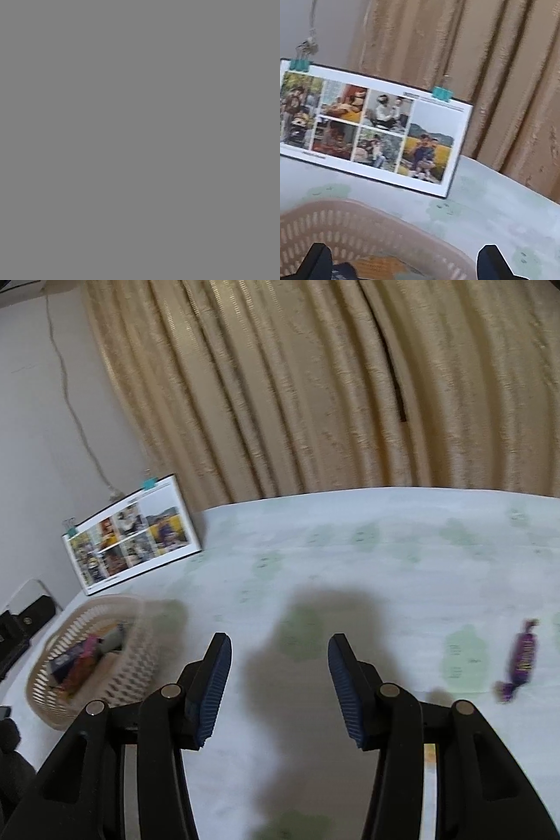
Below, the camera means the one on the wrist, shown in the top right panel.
The photo calendar at (366, 127) is at a depth of 40.3 centimeters.
Straight-line distance, the spot at pixel (371, 274) to the photo calendar at (366, 127): 24.9 centimeters.
The image puts the spot at pixel (408, 43) at a depth of 103.4 centimeters.
Straight-line distance, the spot at pixel (464, 133) to the spot at pixel (365, 44): 84.5 centimeters.
In camera coordinates, the spot at pixel (404, 277) has a depth of 19.4 centimeters.
From the viewpoint of this photo, the spot at pixel (365, 44) is 111.3 centimeters away.
distance from the spot at pixel (286, 164) to the spot at pixel (404, 277) is roughly 27.1 centimeters
